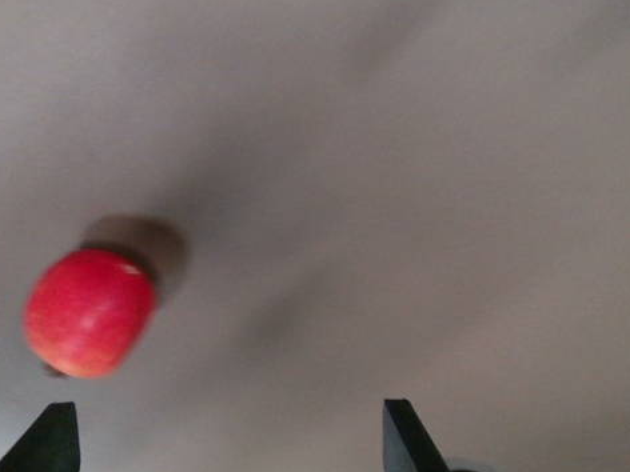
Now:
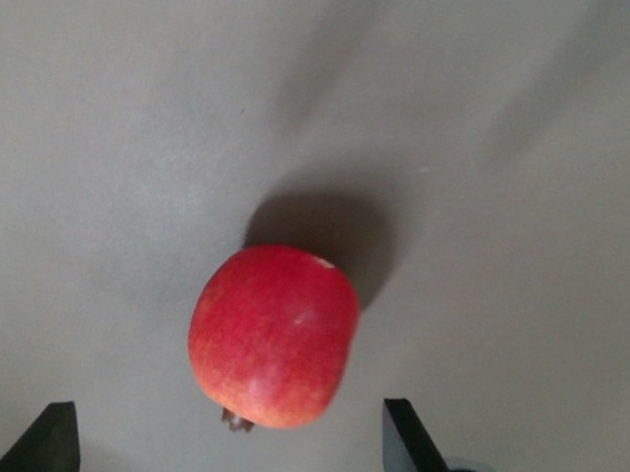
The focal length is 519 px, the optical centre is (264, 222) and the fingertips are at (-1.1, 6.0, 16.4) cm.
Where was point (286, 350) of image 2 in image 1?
[89, 326]
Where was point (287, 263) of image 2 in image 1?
[102, 267]
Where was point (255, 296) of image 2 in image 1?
[73, 287]
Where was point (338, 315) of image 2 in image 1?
[131, 307]
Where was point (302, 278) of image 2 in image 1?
[109, 279]
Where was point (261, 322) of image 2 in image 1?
[75, 306]
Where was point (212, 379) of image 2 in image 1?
[36, 339]
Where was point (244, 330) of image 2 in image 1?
[62, 309]
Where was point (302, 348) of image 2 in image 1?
[100, 326]
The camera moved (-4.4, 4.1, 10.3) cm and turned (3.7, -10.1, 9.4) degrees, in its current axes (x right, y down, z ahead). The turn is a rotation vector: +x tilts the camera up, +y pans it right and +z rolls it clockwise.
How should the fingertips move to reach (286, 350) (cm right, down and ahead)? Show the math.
Same point in image 1: (89, 326)
Lens distortion: small
Corrected for the turn = (89, 326) rotated by (-3.7, 10.1, -9.4) degrees = (205, 376)
Disparity in x = 205 − 286 = -81 px
Pixels from centre = 205 − 264 = -59 px
Depth = (focal length × move right − pixels from centre × move ahead) / disparity = (519 × (-4.4) − (-59) × 10.3) / (-81) = (-2283.6 − (-607.7)) / (-81) = -1675.9 / (-81) = 20.7 cm
Right of the camera = (x − centre x) × depth / focal length = (286 − 264) × 20.7 / 519 = 0.9 cm
Down from the camera = (y − centre y) × depth / focal length = (350 − 222) × 20.7 / 519 = 5.1 cm
Offset = (right, down, depth) − fingertips = (0.9, 5.1, 20.7) − (-1.1, 6.0, 16.4) = (2.0, -0.9, 4.3) cm
Would closing now pinch that exact spot? no
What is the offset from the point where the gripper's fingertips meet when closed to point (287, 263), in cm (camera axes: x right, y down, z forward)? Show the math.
Same point in image 1: (102, 267)
Lens distortion: small
Corrected for the turn = (102, 267) rotated by (-3.7, 10.1, -9.4) degrees = (209, 317)
Disparity in x = 209 − 287 = -78 px
Pixels from centre = 209 − 264 = -55 px
Depth = (focal length × move right − pixels from centre × move ahead) / disparity = (519 × (-4.4) − (-55) × 10.3) / (-78) = (-2283.6 − (-566.5)) / (-78) = -1717.1 / (-78) = 22.0 cm
Right of the camera = (x − centre x) × depth / focal length = (287 − 264) × 22.0 / 519 = 1.0 cm
Down from the camera = (y − centre y) × depth / focal length = (263 − 222) × 22.0 / 519 = 1.7 cm
Offset = (right, down, depth) − fingertips = (1.0, 1.7, 22.0) − (-1.1, 6.0, 16.4) = (2.1, -4.3, 5.6) cm
Would closing now pinch that exact spot? no
